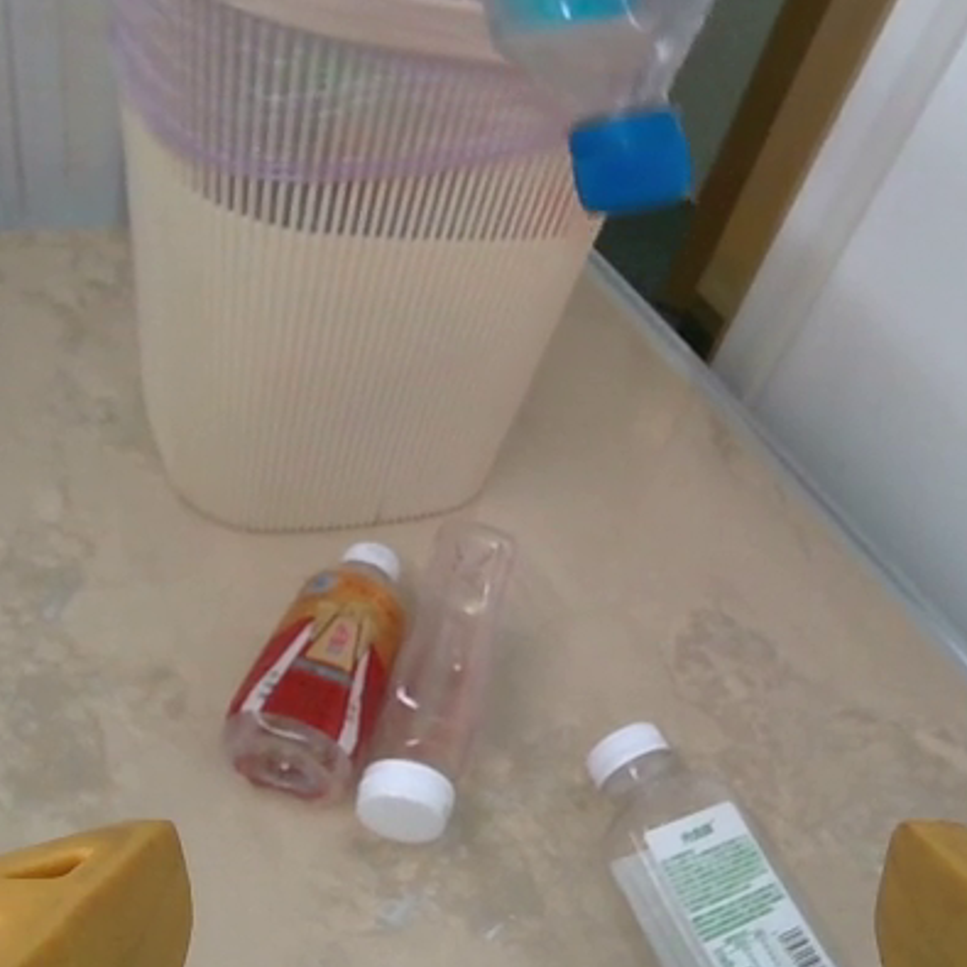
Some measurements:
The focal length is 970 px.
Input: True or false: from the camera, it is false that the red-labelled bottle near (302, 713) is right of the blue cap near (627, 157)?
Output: true
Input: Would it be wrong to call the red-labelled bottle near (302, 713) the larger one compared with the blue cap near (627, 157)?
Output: no
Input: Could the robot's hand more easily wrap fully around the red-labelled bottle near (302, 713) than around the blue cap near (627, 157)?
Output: no
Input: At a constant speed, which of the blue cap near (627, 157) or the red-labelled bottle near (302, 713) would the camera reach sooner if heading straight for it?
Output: the blue cap
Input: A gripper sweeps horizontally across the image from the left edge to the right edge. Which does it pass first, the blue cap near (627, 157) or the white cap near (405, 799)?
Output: the white cap
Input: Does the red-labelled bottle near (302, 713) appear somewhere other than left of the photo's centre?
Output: no
